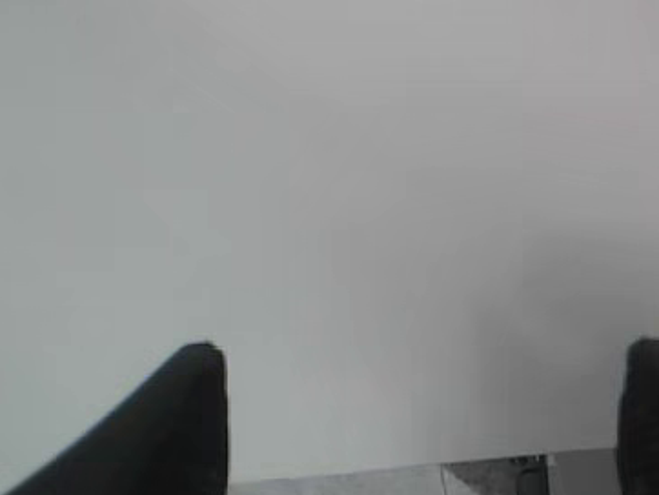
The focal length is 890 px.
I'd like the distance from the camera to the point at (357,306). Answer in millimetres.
337 mm.
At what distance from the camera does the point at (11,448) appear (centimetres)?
37.1 cm.
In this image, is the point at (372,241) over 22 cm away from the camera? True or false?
True.
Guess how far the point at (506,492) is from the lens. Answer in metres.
1.261 m.
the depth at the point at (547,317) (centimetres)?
32.7 cm.
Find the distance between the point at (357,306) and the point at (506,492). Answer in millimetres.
1005 mm.
